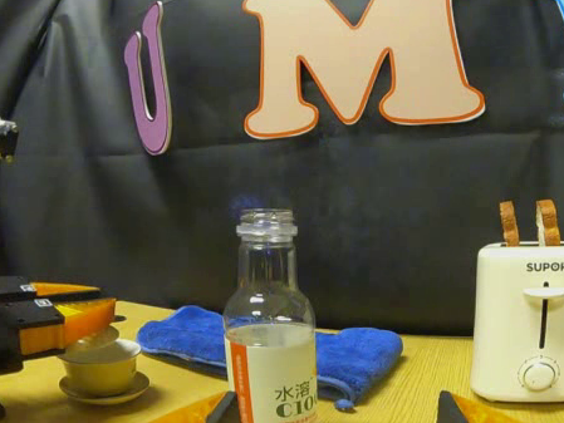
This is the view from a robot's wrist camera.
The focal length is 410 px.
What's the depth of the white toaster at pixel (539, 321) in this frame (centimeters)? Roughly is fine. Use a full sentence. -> The white toaster at pixel (539, 321) is at a depth of 28 cm.
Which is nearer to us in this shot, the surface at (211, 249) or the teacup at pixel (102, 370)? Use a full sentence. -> Of the surface at (211, 249) and the teacup at pixel (102, 370), the one in front from the camera's view is the teacup at pixel (102, 370).
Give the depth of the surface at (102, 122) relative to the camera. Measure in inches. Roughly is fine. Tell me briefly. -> The surface at (102, 122) is at a depth of 33 in.
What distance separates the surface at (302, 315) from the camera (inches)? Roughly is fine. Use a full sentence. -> Along the camera's viewing axis, the surface at (302, 315) is 10 in out.
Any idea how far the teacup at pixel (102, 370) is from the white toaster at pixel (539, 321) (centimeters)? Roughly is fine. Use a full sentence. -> distance from the teacup at pixel (102, 370) to the white toaster at pixel (539, 321) is roughly 41 cm
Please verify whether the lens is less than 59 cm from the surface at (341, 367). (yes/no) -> yes
